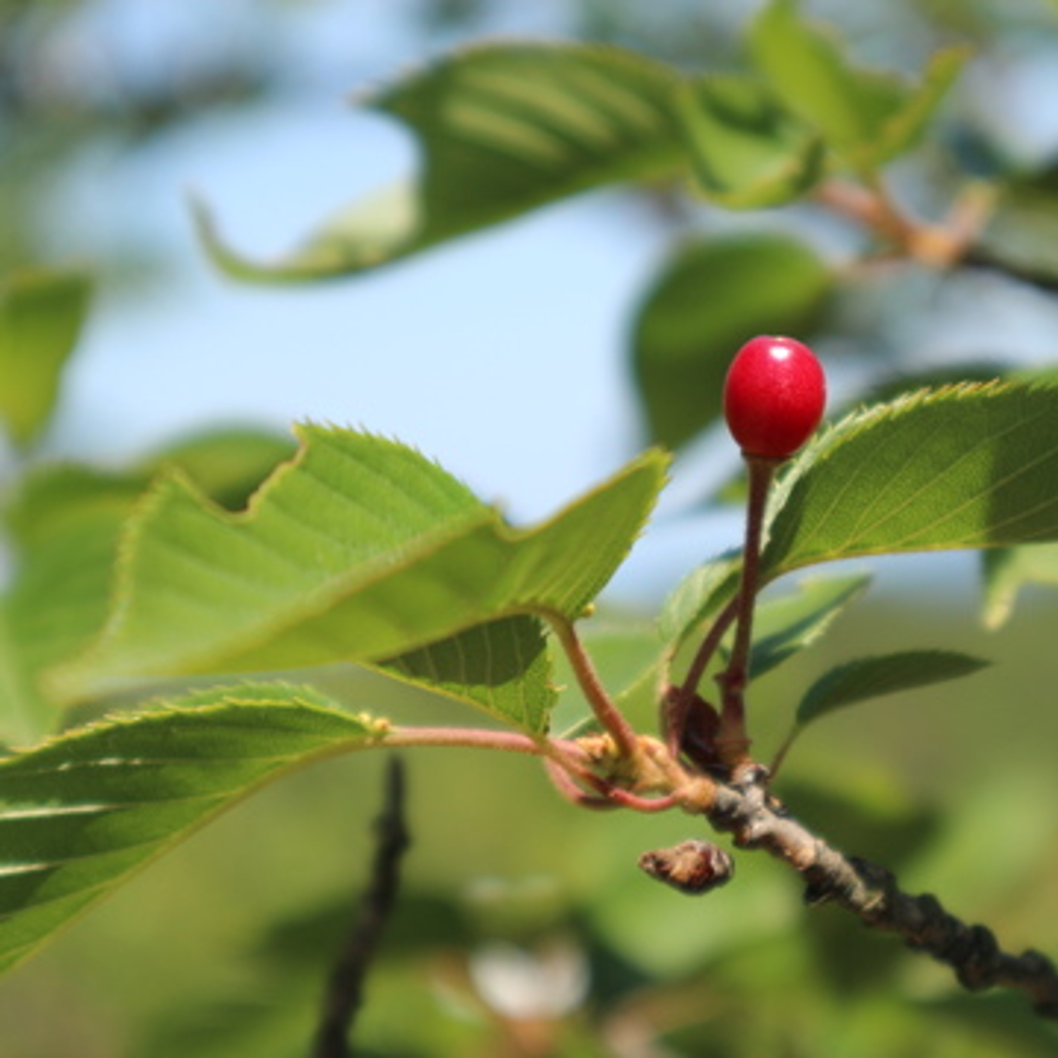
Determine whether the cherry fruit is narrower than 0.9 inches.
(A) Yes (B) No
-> (A) Yes
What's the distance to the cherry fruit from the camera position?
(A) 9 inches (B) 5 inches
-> (A) 9 inches
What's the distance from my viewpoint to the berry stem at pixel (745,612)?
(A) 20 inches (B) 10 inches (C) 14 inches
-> (B) 10 inches
